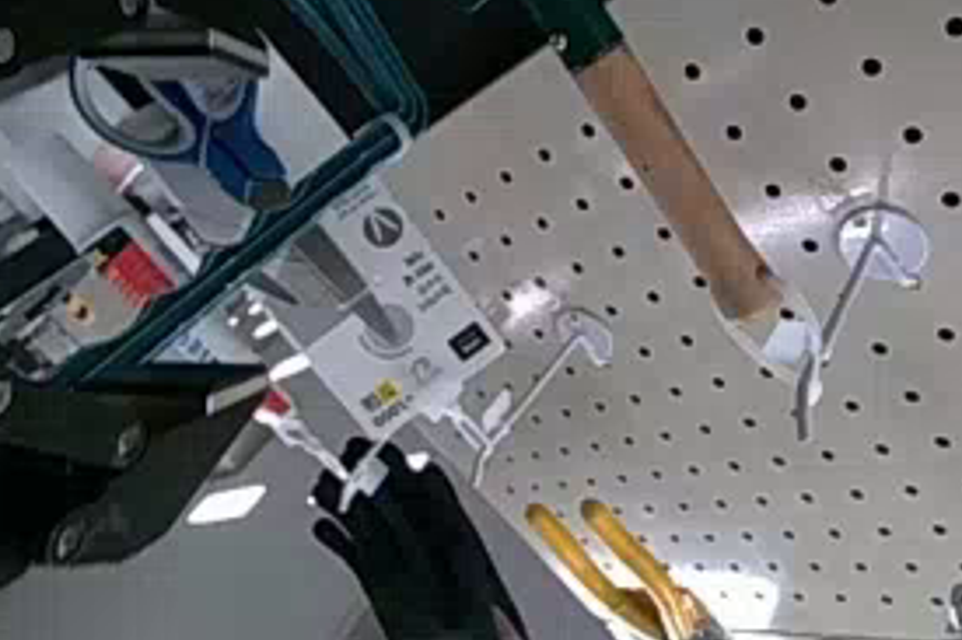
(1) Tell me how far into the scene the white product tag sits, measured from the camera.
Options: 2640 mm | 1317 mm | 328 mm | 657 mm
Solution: 328 mm
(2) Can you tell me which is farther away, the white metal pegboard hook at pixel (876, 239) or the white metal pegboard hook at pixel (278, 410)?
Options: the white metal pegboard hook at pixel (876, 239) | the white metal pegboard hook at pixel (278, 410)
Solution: the white metal pegboard hook at pixel (278, 410)
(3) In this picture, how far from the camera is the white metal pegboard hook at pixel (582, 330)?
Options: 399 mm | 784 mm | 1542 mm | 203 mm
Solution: 399 mm
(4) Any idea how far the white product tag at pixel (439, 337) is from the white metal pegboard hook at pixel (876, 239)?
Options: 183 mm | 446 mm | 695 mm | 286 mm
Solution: 183 mm
